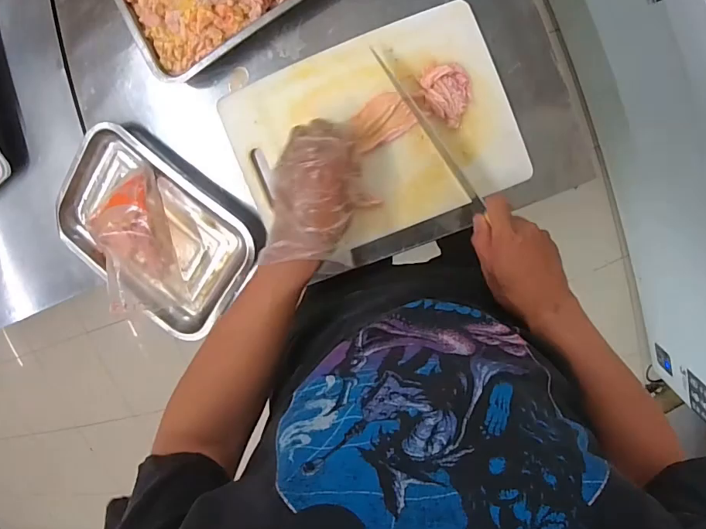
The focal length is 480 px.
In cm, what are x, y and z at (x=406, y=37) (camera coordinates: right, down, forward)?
(6.3, -27.9, 53.5)

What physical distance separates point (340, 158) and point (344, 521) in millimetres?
364

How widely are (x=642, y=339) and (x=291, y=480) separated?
5.455 ft

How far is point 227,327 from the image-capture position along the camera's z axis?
43.9 cm

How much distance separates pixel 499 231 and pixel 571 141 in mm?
180

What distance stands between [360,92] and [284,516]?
476mm

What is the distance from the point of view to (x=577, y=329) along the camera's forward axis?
44.8 cm

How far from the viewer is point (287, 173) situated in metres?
0.502

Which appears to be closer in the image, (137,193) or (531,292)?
(531,292)

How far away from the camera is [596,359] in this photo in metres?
0.431

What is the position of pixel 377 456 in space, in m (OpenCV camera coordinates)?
(0.013, 0.118, 0.276)

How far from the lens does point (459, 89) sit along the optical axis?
53.8cm

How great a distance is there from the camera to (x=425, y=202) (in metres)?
0.582

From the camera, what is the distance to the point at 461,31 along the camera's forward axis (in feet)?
1.733

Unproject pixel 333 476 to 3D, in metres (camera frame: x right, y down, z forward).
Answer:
(-0.013, 0.127, 0.265)

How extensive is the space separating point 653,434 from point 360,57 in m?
0.540

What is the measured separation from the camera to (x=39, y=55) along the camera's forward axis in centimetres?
58.8

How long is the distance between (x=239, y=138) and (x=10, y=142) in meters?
0.413

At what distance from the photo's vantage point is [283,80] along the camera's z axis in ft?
1.859

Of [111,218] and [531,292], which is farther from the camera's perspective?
[111,218]

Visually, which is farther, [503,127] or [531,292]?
[503,127]
